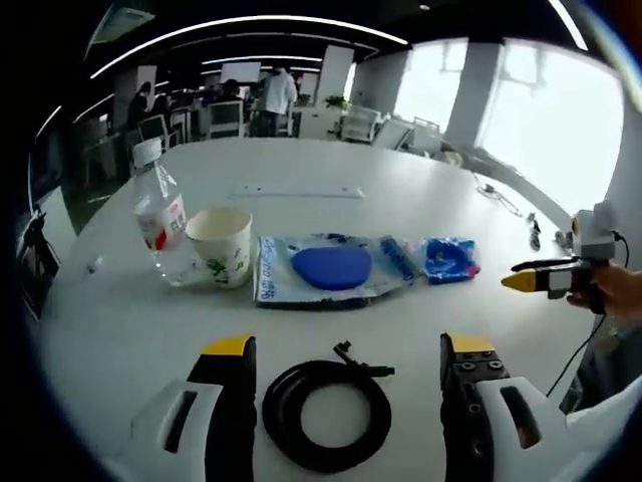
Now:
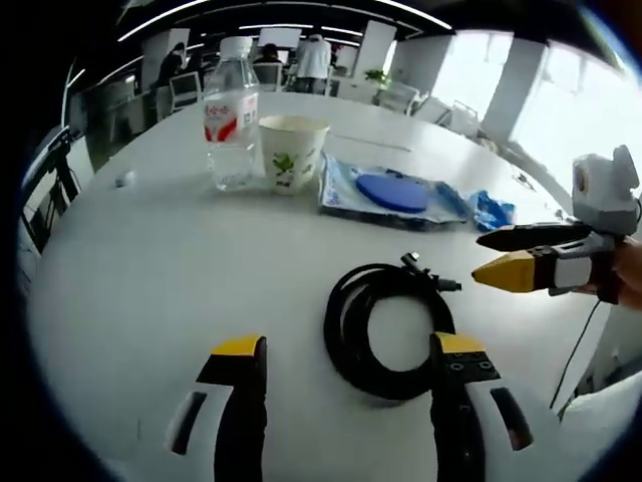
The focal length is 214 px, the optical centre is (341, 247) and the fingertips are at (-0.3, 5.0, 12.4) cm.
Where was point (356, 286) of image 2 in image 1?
[292, 381]
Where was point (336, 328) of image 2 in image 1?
[275, 420]
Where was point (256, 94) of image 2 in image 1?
[176, 199]
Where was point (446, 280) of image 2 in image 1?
[378, 367]
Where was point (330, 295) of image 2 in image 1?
[265, 396]
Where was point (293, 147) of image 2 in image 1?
[220, 249]
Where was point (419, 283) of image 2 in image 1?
[352, 372]
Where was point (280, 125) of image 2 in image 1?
[202, 232]
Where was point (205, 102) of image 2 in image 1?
[136, 214]
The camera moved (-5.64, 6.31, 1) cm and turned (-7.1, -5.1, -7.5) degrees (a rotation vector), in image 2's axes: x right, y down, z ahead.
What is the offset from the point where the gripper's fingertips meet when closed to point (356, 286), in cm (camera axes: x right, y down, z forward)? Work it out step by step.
In image 1: (292, 381)
Lens distortion: too large to triangulate
Depth by eye ≈ 16.5 cm
Right of the camera = (x - centre x) × depth / focal length = (356 - 341) × 16.5 / 214 = 1.2 cm
Down from the camera = (y - centre y) × depth / focal length = (286 - 247) × 16.5 / 214 = 3.0 cm
Offset = (right, down, depth) - fingertips = (1.2, 3.0, 16.5) - (-0.3, 5.0, 12.4) = (1.5, -2.0, 4.1) cm
If I closed now, would that point be between the fingertips? no
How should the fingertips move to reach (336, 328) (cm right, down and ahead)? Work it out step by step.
In image 1: (275, 420)
Lens distortion: too large to triangulate
Depth by eye ≈ 13.8 cm
Right of the camera ≈ -0.3 cm
Down from the camera ≈ 5.5 cm
Offset = (right, down, depth) - fingertips = (-0.3, 5.5, 13.8) - (-0.3, 5.0, 12.4) = (0.0, 0.5, 1.4) cm
If I closed now, would that point be between the fingertips? maybe
